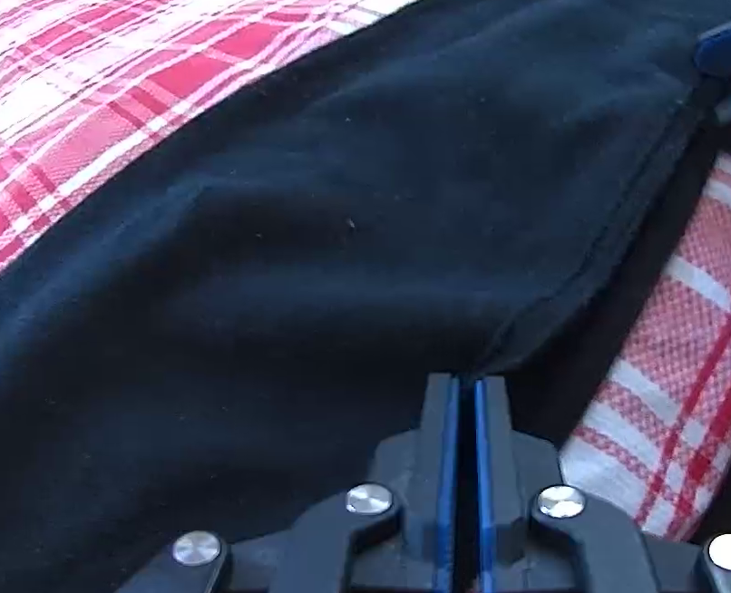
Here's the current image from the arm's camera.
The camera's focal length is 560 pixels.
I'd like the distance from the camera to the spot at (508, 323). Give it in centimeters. 12.8 cm
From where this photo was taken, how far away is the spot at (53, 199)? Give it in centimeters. 20.5 cm
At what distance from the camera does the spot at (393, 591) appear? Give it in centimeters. 6.7 cm
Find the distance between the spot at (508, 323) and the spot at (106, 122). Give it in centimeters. 21.3 cm
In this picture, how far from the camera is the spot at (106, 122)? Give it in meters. 0.238 m
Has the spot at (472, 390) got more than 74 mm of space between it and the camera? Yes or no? Yes
